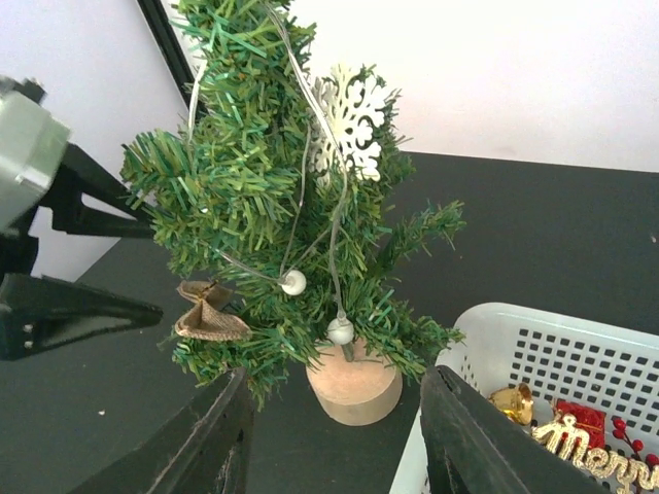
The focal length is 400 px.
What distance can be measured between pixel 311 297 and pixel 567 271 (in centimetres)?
38.2

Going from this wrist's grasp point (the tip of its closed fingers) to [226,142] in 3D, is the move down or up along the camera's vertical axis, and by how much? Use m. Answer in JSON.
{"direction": "up", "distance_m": 0.082}

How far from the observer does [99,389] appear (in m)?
0.506

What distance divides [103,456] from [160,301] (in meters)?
0.219

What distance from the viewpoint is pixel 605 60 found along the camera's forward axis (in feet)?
1.662

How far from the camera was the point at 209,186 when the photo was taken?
16.8 centimetres

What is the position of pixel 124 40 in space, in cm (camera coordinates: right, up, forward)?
(-37.0, 38.2, 73.2)

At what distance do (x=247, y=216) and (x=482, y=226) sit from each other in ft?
1.534

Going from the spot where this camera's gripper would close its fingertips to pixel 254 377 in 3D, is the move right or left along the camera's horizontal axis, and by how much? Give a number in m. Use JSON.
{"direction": "left", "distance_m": 0.040}

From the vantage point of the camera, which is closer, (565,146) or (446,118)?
(565,146)

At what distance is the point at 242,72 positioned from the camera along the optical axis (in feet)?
0.585

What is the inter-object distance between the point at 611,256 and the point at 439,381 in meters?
0.515

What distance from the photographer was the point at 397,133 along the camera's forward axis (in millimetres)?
722

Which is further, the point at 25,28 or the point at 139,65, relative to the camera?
the point at 139,65

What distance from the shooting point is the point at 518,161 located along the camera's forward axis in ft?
2.127

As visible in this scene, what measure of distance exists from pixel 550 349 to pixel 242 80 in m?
0.322

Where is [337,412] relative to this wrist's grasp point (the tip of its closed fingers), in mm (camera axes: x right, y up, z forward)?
(9, -128, 299)

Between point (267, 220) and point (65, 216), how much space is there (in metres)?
0.163

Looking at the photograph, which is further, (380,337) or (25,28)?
(25,28)

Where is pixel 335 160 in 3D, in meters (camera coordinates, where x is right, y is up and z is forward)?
(0.005, 0.043, 0.198)

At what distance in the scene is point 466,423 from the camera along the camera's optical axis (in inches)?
2.57

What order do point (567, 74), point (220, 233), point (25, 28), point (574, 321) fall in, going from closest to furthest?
point (220, 233) → point (574, 321) → point (567, 74) → point (25, 28)

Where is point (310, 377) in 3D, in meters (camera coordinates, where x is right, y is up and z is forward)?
(-0.015, -0.128, 0.401)

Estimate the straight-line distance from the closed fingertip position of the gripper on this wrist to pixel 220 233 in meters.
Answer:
0.119

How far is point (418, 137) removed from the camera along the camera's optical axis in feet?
2.324

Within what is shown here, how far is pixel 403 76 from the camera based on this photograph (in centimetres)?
64.4

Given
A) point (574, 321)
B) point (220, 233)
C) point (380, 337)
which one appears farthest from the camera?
point (574, 321)
